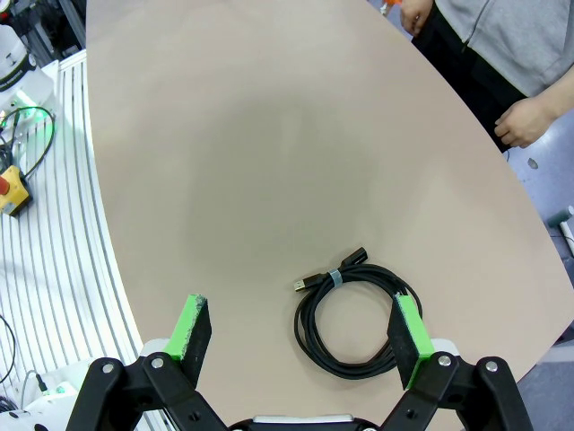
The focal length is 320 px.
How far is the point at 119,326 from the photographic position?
0.483 metres

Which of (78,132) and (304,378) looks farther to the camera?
(78,132)

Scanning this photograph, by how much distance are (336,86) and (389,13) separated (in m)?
1.804

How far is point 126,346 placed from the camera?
0.472 m

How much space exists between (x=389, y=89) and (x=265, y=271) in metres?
0.353

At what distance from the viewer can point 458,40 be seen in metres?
0.562

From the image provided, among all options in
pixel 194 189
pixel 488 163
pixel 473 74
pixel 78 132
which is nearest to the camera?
pixel 194 189

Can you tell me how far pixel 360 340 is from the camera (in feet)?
1.160

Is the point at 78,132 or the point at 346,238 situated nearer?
the point at 346,238

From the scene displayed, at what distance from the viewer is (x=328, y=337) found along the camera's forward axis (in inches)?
13.95

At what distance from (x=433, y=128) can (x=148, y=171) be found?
431mm

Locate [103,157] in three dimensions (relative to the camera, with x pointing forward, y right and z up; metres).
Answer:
(0.427, -0.277, 0.097)

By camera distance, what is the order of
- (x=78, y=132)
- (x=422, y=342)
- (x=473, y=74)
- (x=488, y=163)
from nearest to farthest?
(x=422, y=342) < (x=488, y=163) < (x=473, y=74) < (x=78, y=132)

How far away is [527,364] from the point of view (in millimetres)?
340

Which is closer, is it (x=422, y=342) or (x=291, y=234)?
(x=422, y=342)

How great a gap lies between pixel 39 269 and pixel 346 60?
0.699 metres

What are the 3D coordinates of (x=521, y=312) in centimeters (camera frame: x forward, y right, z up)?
(36.5, 33.1, -12.8)

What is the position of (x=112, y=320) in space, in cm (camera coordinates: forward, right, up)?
(48.6, -30.2, -16.7)

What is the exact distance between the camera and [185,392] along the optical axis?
83 mm

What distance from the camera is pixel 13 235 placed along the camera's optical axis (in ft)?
1.736

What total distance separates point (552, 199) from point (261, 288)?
6.097ft

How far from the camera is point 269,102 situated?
0.465 metres

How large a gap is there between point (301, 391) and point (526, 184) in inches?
68.82
